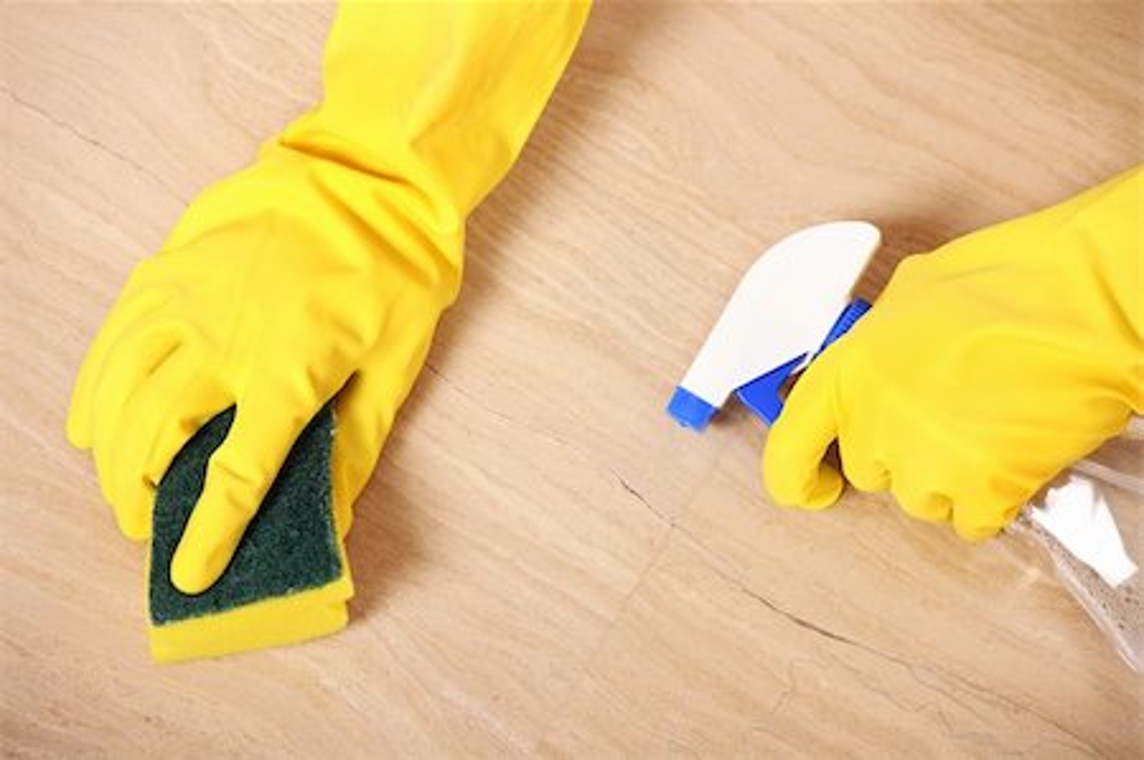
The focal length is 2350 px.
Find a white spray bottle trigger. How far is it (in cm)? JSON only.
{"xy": [779, 321], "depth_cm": 89.6}
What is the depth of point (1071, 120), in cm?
94.7
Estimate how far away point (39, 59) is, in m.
0.951
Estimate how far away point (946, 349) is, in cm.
82.6
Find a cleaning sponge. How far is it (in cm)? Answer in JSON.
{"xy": [263, 563], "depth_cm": 84.1}
